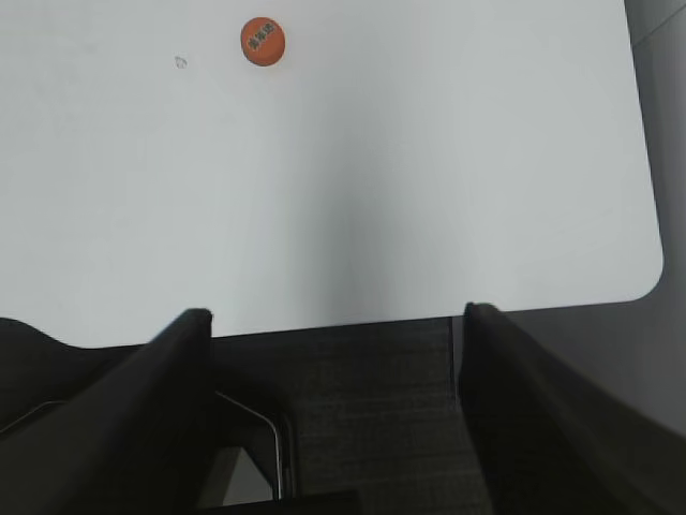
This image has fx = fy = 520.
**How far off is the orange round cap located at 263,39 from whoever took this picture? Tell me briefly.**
About 346 mm from the camera.

